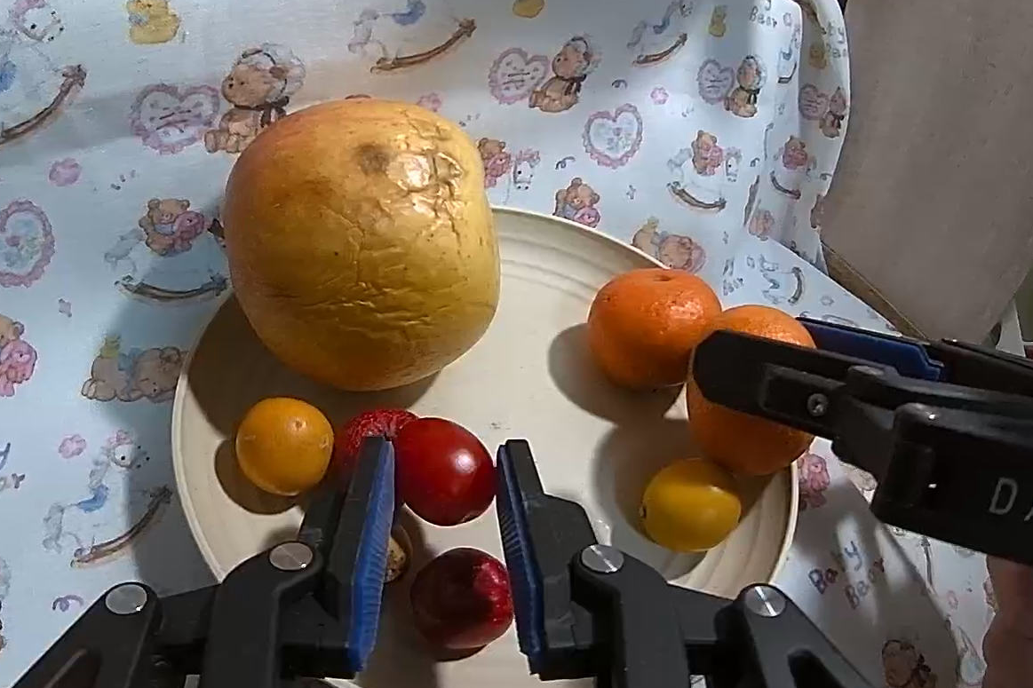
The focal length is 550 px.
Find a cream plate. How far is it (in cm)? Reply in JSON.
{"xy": [532, 383], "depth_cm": 18.7}
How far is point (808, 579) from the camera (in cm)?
13.8
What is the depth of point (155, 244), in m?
0.17
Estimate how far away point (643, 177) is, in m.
0.26
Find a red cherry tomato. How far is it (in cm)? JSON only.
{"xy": [443, 463], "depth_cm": 11.7}
